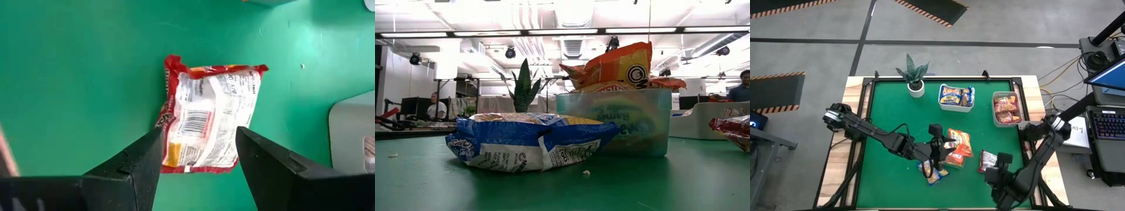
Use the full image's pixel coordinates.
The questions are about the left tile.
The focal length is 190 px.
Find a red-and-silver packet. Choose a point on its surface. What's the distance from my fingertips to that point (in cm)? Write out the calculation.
Where the fingertips would meet: pixel (204, 136), depth ≈ 10.9 cm
Red-and-silver packet: pixel (208, 119), depth ≈ 19.1 cm
Ahead = object depth − fingertip depth = 19.1 − 10.9 = 8.2 cm
Right of the fingertips ≈ 1.2 cm
Down from the fingertips ≈ -0.3 cm
Distance = √(ahead² + right² + down²) = √(8.2² + 1.2² + (-0.3)²) = 8.3 cm
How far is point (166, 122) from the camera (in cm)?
20.0
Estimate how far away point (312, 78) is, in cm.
28.0
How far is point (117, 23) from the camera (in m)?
0.203
